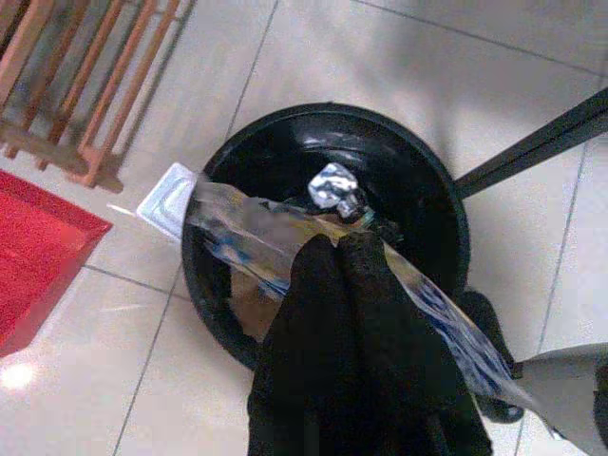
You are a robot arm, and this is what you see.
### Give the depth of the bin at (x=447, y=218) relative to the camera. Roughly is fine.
Close to 36 cm.

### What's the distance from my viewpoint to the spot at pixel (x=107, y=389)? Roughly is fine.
Roughly 55 cm.

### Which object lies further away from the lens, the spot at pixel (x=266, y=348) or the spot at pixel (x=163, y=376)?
Looks like the spot at pixel (x=163, y=376).

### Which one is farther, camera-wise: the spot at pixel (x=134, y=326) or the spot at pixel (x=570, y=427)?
I think the spot at pixel (x=134, y=326).

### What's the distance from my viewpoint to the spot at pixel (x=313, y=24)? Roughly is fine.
Maybe 62 cm.

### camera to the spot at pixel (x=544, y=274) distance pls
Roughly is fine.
The depth is 59 cm.

